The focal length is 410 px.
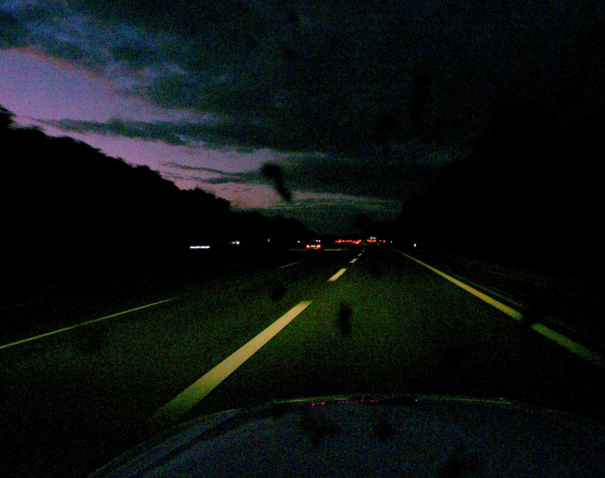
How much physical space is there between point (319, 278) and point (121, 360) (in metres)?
11.5

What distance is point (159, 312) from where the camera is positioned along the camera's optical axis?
9883 mm

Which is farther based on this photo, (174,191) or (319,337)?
(174,191)

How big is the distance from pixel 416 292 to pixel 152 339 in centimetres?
703

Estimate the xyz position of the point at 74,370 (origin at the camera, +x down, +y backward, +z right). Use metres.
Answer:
(1.59, -5.67, -2.73)

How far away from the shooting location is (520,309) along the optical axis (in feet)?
26.6

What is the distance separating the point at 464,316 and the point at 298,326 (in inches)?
126

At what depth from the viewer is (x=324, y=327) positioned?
7345 millimetres

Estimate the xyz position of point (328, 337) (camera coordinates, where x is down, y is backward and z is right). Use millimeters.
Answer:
(1540, -6545, 420)

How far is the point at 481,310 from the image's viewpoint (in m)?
8.12

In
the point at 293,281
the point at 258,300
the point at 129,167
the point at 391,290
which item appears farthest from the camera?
the point at 129,167

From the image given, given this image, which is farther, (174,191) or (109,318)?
(174,191)

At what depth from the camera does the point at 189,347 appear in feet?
21.2

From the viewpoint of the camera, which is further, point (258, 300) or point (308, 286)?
point (308, 286)

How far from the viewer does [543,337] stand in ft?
18.9

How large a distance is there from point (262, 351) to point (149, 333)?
2.56 m

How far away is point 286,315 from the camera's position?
8.72 m

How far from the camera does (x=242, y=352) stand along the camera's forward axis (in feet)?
19.6

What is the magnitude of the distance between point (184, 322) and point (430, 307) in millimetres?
5007

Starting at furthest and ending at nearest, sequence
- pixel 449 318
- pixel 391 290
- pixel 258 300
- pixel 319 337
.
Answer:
pixel 391 290 → pixel 258 300 → pixel 449 318 → pixel 319 337

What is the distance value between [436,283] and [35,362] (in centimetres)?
1104

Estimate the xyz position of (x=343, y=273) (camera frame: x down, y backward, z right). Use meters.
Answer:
(1.59, -19.08, 1.94)

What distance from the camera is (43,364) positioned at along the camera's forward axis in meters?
6.04
